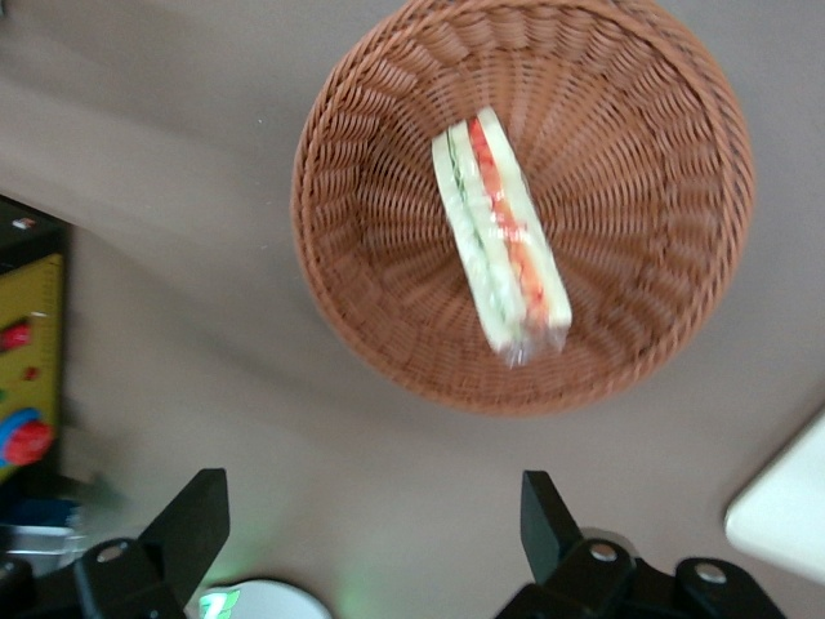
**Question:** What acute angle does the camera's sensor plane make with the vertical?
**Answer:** 63°

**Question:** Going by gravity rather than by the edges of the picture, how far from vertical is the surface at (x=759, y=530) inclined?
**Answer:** 83°

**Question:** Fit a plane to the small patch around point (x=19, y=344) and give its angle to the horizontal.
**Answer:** 89°

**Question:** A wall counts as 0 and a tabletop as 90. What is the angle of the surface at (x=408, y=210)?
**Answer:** 88°

